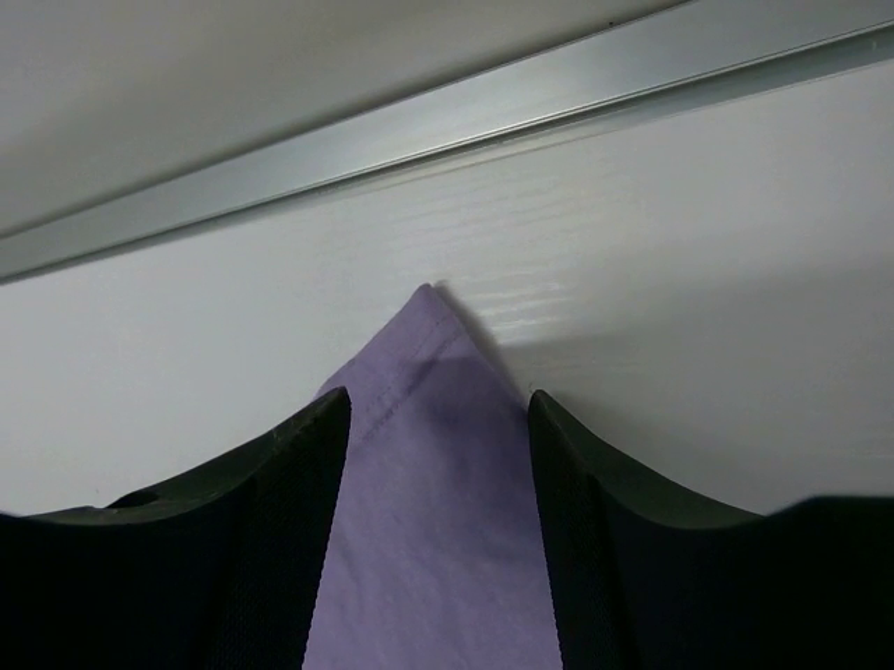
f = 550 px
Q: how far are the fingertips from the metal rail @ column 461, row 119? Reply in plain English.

Looks like 3.2 inches.

